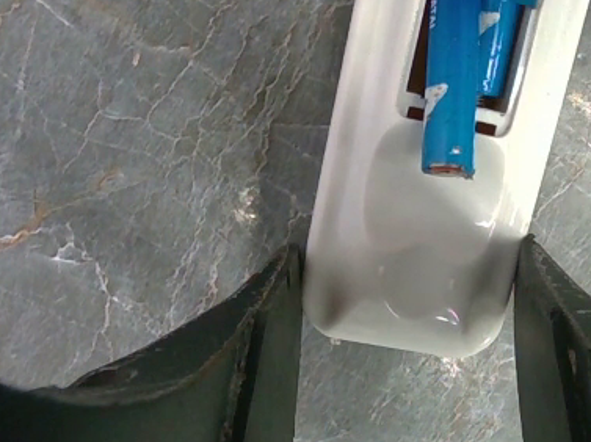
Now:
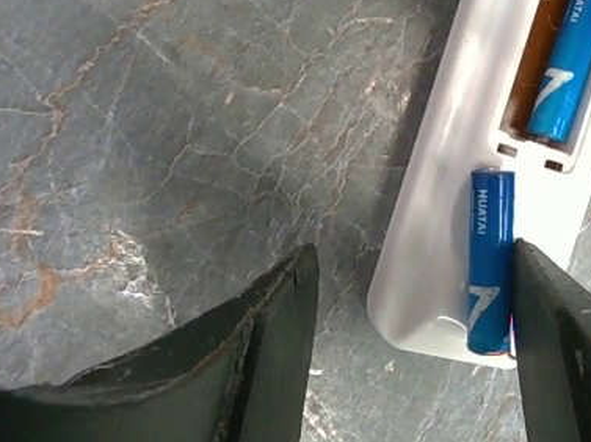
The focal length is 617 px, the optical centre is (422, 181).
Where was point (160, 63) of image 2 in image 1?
[62, 27]
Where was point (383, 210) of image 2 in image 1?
[313, 173]
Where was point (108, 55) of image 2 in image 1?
[11, 22]
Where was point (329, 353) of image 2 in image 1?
hidden
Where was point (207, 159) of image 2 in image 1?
[120, 124]
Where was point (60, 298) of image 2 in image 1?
out of view
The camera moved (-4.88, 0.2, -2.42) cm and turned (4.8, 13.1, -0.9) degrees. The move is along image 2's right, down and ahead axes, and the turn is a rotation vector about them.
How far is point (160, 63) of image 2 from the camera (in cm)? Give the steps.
In image 1: (62, 27)
Lens distortion: small
With the camera's turn undone = (62, 27) rotated by (-4.8, -13.1, 0.9) degrees = (-148, 50)
Shift in x = -148 − 160 = -308 px
Pixels from centre = -148 − 422 = -570 px
Depth = (focal length × move right − pixels from centre × move ahead) / shift = (617 × (-4.88) − (-570) × (-2.42)) / (-308) = (-3010.96 − 1379.4) / (-308) = -4390.36 / (-308) = 14.3 cm
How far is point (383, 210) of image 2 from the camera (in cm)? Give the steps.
In image 1: (313, 173)
Lens distortion: small
With the camera's turn undone = (313, 173) rotated by (-4.8, -13.1, 0.9) degrees = (158, 223)
Shift in x = 158 − 383 = -225 px
Pixels from centre = 158 − 422 = -264 px
Depth = (focal length × move right − pixels from centre × move ahead) / shift = (617 × (-4.88) − (-264) × (-2.42)) / (-225) = (-3010.96 − 638.88) / (-225) = -3649.84 / (-225) = 16.2 cm
